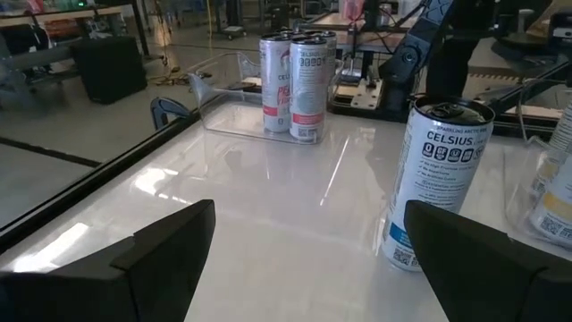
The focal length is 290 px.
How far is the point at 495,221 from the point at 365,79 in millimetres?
473

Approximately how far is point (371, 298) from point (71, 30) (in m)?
3.811

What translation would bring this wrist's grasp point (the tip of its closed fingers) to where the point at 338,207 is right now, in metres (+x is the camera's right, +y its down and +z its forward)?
(0.052, 0.034, 0.250)

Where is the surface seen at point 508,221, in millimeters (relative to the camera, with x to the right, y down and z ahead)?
(257, 67, 333)

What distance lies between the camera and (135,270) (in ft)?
0.198

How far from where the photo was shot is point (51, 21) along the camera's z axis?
9.006 feet

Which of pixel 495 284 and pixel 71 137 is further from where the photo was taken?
pixel 71 137

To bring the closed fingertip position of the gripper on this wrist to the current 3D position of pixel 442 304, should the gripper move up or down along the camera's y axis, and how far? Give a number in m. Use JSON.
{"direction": "down", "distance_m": 0.024}

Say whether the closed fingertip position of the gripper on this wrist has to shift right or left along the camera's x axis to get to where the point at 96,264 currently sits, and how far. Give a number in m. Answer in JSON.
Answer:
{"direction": "left", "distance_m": 0.049}

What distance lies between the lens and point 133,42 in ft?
10.292

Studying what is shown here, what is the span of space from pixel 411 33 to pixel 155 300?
1.747 feet

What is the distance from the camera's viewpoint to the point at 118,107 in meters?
2.895

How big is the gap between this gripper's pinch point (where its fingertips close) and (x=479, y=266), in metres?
0.054

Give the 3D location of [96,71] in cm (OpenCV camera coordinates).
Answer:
(-190.1, -92.1, 284.1)

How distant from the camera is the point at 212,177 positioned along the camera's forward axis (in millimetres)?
417

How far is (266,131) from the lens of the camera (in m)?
0.529

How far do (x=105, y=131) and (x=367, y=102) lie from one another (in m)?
2.557

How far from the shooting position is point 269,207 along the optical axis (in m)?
0.361

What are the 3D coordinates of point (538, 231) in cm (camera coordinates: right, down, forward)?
(25.2, 6.8, 28.9)

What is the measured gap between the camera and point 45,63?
2.759 m

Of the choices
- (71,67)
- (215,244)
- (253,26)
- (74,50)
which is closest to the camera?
(215,244)

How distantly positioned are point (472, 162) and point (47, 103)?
153.57 inches

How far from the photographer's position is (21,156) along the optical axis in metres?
2.103

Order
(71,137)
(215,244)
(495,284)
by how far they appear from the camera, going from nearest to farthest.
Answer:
1. (495,284)
2. (215,244)
3. (71,137)

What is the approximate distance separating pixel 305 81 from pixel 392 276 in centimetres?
29.3

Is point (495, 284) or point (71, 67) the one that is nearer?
point (495, 284)
